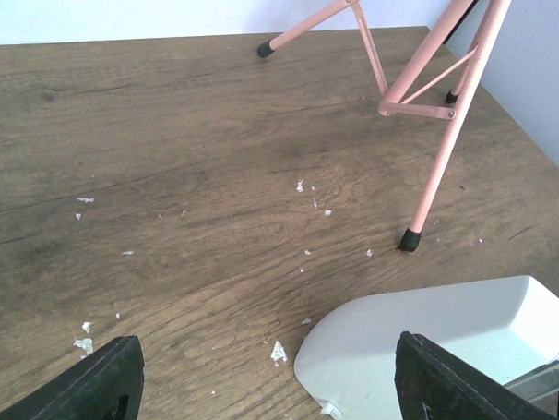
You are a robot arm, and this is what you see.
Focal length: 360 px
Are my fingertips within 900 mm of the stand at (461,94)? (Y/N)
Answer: Y
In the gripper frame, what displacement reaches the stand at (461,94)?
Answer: right 194 mm, up 39 mm, forward 310 mm
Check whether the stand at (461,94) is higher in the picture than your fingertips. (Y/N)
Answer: Y
